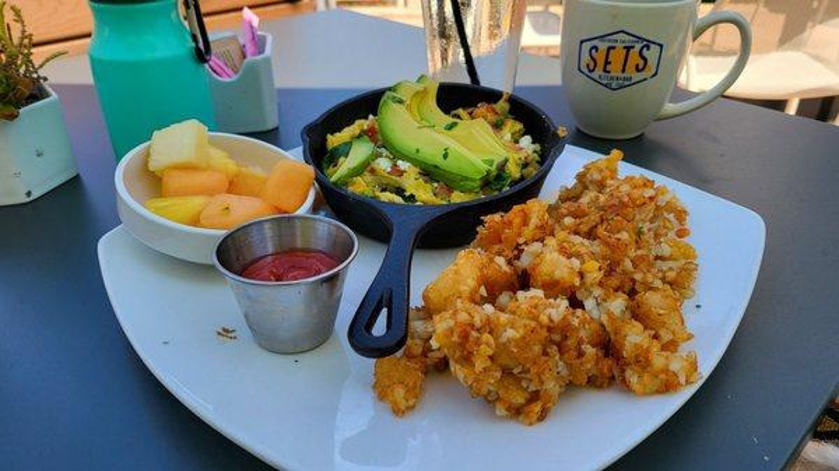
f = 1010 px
| the white ceramic bowl at x=172, y=231 aperture needed | 9.8 cm |
| true length of the crispy potato at x=470, y=281 | 4.4 cm |
| the cantaloupe chunk at x=234, y=211 → the sliced avocado at x=428, y=147 length | 12.7 cm |
| range the cast iron skillet at x=409, y=215 to the white ceramic bowl at x=172, y=231 | 12.4 cm |
| the cantaloupe chunk at x=234, y=211 estimated length | 4.1 cm |
